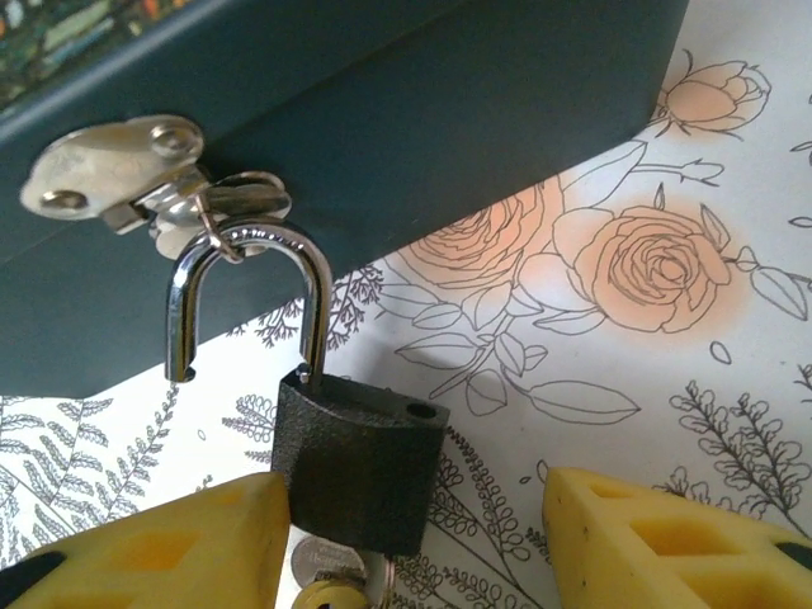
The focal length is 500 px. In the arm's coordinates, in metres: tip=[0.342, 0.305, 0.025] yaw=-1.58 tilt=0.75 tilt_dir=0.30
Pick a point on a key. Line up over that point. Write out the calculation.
Key: pixel (320, 563)
Where the gripper would land: (416, 492)
Offset right in the image ≈ -0.021 m
Offset up in the image ≈ -0.014 m
Image right, in the arm's axes = (cos(yaw), sin(yaw)) = (cos(-1.58), sin(-1.58)) = (-0.009, -1.000)
Image up, in the arm's axes = (-sin(yaw), cos(yaw)) = (1.000, -0.009)
Move = offset right × image right + offset up × image up = -0.021 × (-0.009, -1.000) + (-0.014) × (1.000, -0.009) = (-0.014, 0.021) m
New position = tip + move = (0.342, 0.305) + (-0.014, 0.021) = (0.328, 0.326) m
Distance to move = √((-0.014)² + 0.021²) = 0.025 m
Lined up before the move (within 0.02 m)? 0.025 ≥ 0.02, so no
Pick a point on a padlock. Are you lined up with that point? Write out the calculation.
Padlock: pixel (362, 476)
Where the gripper would land: (416, 492)
Offset right in the image ≈ -0.006 m
Offset up in the image ≈ 0.003 m
Image right, in the arm's axes = (cos(yaw), sin(yaw)) = (cos(-1.58), sin(-1.58)) = (-0.009, -1.000)
Image up, in the arm's axes = (-sin(yaw), cos(yaw)) = (1.000, -0.009)
Move = offset right × image right + offset up × image up = -0.006 × (-0.009, -1.000) + 0.003 × (1.000, -0.009) = (0.003, 0.006) m
New position = tip + move = (0.342, 0.305) + (0.003, 0.006) = (0.345, 0.311) m
Distance to move = √(0.003² + 0.006²) = 0.007 m
Lined up (within 0.02 m)? 0.007 < 0.02, so yes
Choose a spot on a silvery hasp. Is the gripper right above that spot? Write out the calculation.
Silvery hasp: pixel (108, 171)
Where the gripper would land: (416, 492)
Offset right in the image ≈ -0.020 m
Offset up in the image ≈ 0.040 m
Image right, in the arm's axes = (cos(yaw), sin(yaw)) = (cos(-1.58), sin(-1.58)) = (-0.009, -1.000)
Image up, in the arm's axes = (-sin(yaw), cos(yaw)) = (1.000, -0.009)
Move = offset right × image right + offset up × image up = -0.020 × (-0.009, -1.000) + 0.040 × (1.000, -0.009) = (0.040, 0.020) m
New position = tip + move = (0.342, 0.305) + (0.040, 0.020) = (0.382, 0.325) m
Distance to move = √(0.040² + 0.020²) = 0.045 m
Lined up (within 0.02 m)? 0.045 ≥ 0.02, so no
